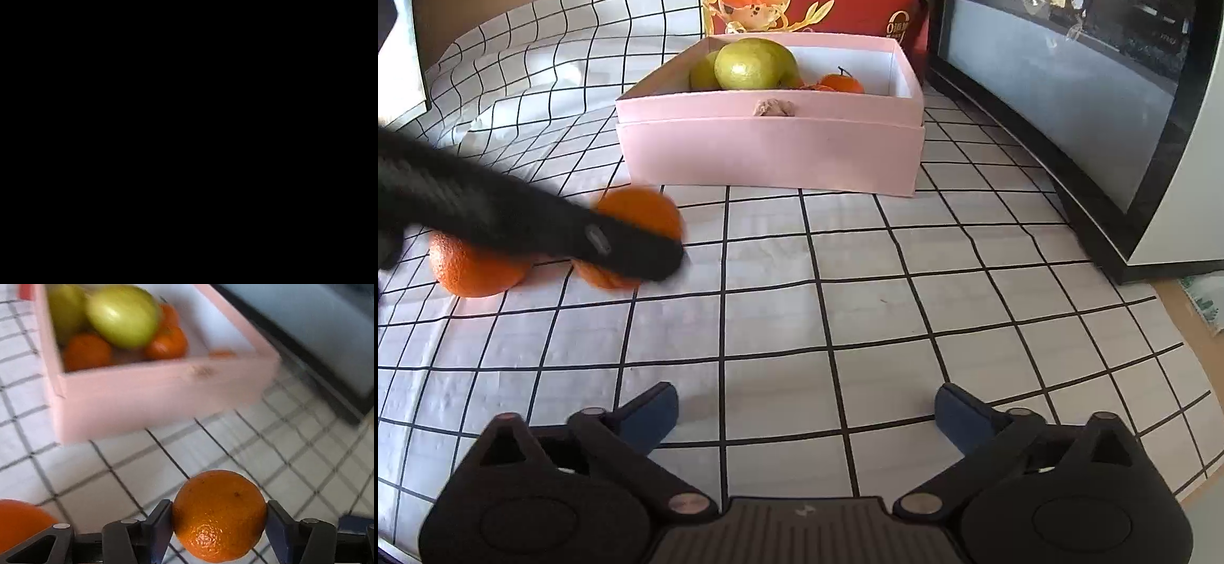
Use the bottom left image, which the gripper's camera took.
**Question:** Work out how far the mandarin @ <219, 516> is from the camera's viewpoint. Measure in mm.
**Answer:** approximately 115 mm

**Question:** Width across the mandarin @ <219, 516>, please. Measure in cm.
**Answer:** approximately 3.9 cm

